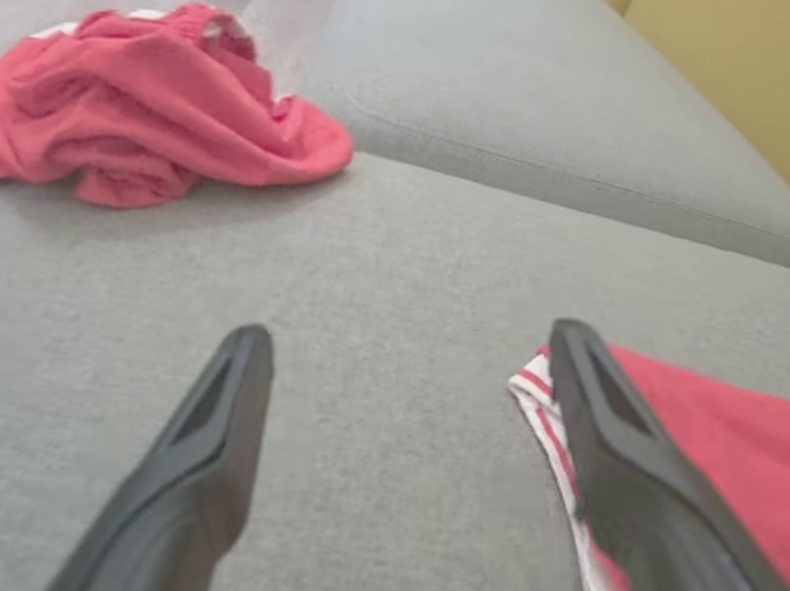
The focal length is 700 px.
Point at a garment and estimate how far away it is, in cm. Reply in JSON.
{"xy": [127, 104], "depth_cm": 30.7}
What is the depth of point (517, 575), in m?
0.221
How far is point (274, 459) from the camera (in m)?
0.231
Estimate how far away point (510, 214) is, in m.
0.441
